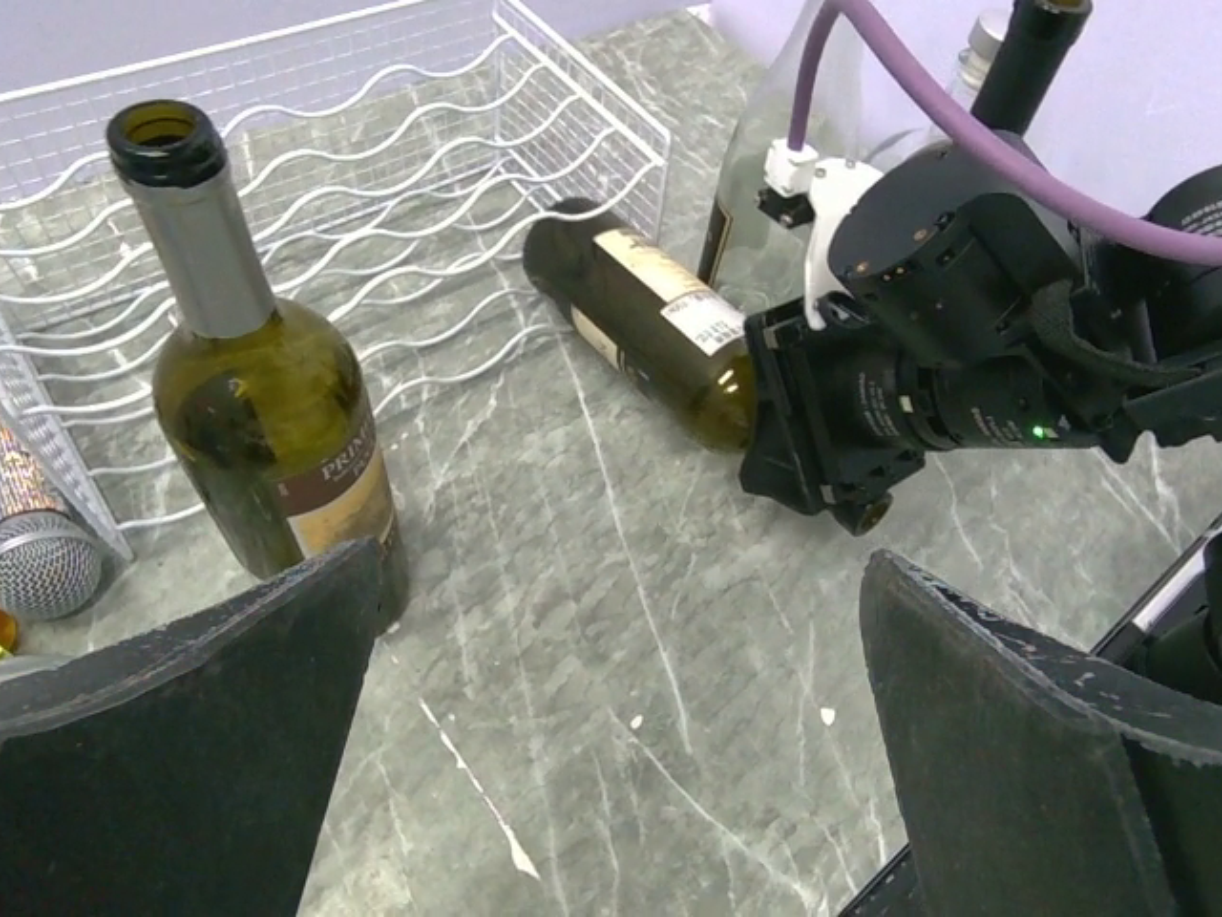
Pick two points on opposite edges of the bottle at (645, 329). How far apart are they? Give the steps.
Actual size ≈ 7.2 cm
Edges: (613, 366), (693, 276)
Size in the image = √((693 - 613)² + (366 - 276)²) = 120 px
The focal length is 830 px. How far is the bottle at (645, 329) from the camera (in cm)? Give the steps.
Depth = focal length × actual size / size in the image = 830 × 7.2 / 120 = 49.8 cm
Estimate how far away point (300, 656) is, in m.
0.113
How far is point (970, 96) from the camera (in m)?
0.449
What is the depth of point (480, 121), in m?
0.715
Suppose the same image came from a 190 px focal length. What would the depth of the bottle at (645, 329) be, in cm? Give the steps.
Depth = focal length × actual size / size in the image = 190 × 7.2 / 120 = 11.4 cm
